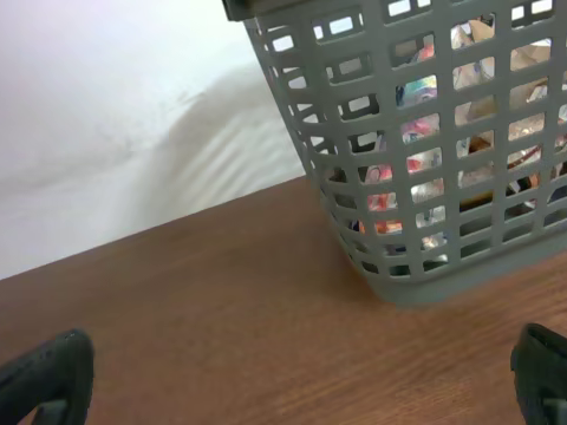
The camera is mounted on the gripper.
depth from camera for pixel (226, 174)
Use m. Its depth is about 0.622 m.
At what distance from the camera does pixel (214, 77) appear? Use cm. About 55.5 cm from the camera.
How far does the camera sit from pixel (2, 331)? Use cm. Somewhere near 50.9 cm.
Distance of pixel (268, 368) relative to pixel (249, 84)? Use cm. It comes to 40.2 cm.
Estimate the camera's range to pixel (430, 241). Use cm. That's 28.0 cm.
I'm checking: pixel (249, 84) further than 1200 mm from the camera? no
